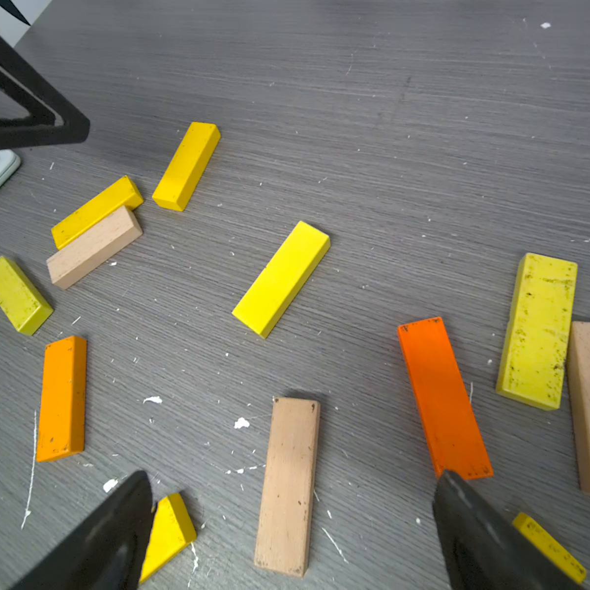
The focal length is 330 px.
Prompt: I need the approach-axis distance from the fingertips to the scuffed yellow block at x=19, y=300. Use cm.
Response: 21

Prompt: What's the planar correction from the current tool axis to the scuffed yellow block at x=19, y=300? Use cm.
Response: left: 27, down: 5

